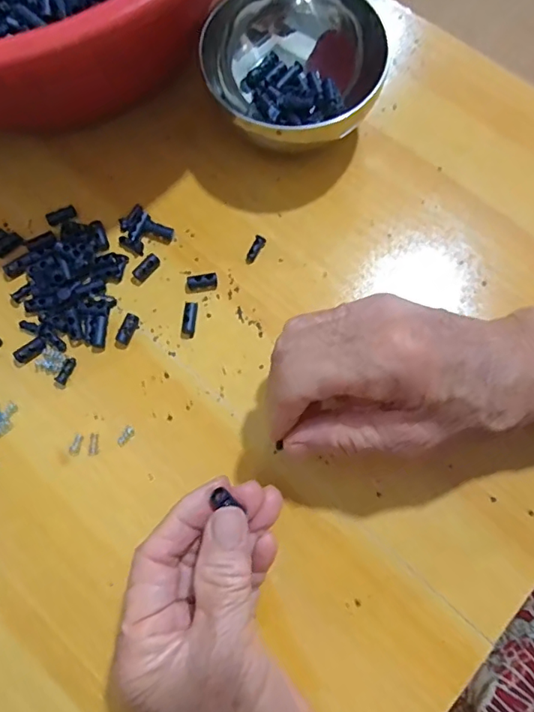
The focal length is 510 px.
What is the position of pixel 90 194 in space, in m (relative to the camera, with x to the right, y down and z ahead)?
(-0.117, -0.107, 0.341)

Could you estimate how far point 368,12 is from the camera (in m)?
0.306

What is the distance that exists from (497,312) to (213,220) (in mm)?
185

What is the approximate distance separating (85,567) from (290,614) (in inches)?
4.46

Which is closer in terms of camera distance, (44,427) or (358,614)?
(358,614)

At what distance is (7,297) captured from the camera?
1.051 feet

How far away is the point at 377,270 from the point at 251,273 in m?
0.078

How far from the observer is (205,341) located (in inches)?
12.24

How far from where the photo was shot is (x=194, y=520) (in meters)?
0.227

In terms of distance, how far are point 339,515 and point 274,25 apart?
0.957 ft

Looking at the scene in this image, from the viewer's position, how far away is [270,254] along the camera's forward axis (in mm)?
323

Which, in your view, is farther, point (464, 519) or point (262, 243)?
point (262, 243)

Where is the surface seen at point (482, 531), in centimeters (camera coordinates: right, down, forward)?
(11.6, 9.5, 27.7)

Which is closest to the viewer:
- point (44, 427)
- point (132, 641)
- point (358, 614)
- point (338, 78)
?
point (132, 641)

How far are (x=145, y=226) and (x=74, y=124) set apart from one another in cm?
10.3

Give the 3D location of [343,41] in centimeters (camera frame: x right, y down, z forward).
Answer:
(4.7, -19.1, 31.3)

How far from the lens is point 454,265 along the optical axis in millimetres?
316

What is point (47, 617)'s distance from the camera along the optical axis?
274mm

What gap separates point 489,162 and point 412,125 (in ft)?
0.185

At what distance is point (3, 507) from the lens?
0.289 meters

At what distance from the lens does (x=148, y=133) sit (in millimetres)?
354

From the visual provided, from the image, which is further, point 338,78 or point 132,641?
point 338,78

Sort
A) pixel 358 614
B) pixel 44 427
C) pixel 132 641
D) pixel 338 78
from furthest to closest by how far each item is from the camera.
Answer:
pixel 338 78 → pixel 44 427 → pixel 358 614 → pixel 132 641
